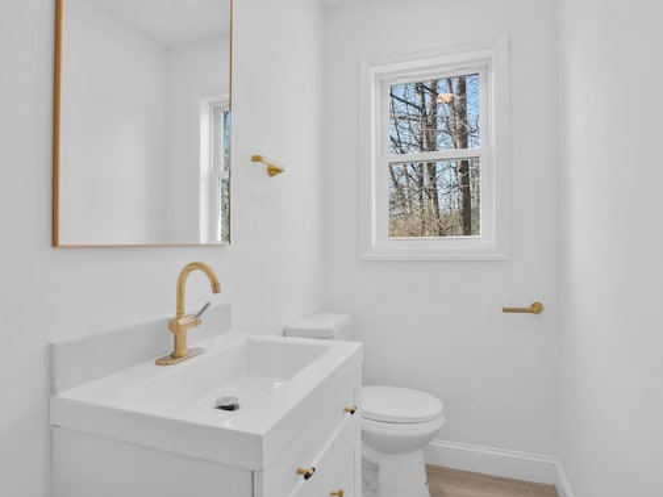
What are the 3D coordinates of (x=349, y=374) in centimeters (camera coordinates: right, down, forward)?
(5, 37, 121)

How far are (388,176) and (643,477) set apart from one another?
1789 mm

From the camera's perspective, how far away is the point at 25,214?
0.83 metres

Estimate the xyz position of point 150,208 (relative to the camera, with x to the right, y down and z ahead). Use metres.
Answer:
(-0.51, -0.11, 1.16)

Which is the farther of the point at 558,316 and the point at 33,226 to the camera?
the point at 558,316

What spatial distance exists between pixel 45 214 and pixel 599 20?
1.75 m

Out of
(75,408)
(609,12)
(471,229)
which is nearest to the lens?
(75,408)

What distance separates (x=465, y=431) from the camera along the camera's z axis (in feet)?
7.18

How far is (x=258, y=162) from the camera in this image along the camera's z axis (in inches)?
66.5

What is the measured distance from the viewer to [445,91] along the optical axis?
2401mm

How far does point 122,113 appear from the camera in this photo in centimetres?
107

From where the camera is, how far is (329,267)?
2465mm

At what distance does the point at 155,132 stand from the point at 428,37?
5.63 ft

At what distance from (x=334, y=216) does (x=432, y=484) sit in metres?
1.49

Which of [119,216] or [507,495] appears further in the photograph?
[507,495]

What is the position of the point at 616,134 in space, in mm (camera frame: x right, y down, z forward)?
(860, -344, 1266)

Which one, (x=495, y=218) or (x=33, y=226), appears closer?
(x=33, y=226)

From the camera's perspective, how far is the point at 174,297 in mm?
1254

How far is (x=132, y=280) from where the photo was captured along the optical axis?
110 cm

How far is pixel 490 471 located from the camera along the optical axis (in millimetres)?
2126

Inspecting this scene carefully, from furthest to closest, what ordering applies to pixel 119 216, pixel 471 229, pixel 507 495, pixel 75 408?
pixel 471 229 > pixel 507 495 > pixel 119 216 > pixel 75 408

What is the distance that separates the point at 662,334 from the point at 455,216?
1.42 meters

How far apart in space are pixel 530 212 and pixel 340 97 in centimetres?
124
